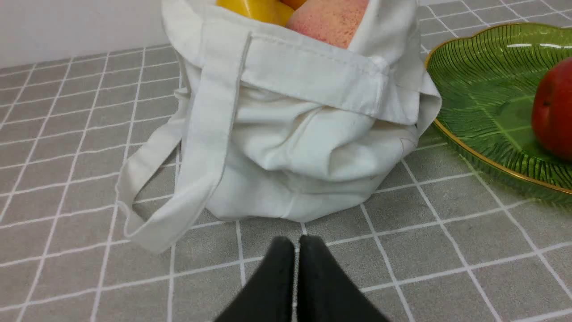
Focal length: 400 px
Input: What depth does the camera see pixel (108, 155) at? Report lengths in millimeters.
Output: Around 378 millimeters.
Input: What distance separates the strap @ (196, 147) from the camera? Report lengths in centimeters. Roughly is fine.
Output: The depth is 21 centimeters.
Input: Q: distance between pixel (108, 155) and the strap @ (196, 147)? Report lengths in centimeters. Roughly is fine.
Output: Roughly 21 centimeters.
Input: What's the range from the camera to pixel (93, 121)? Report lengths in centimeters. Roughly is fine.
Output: 42 centimeters or so.
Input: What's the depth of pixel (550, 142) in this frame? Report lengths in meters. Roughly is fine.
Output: Estimated at 0.30 meters.
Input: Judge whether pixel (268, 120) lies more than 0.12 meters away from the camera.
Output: yes
